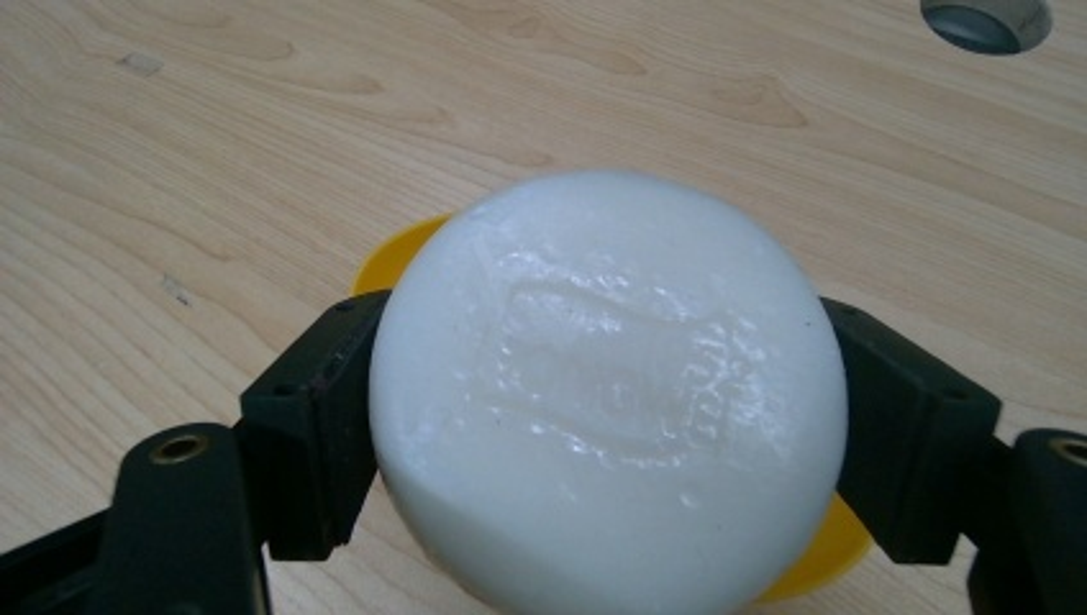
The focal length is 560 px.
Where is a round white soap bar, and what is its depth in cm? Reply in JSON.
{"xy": [608, 377], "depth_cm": 6.9}
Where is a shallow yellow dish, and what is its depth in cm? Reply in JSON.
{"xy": [839, 544], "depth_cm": 11.0}
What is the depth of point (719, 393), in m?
0.07
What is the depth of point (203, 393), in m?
0.19
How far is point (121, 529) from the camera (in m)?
0.05
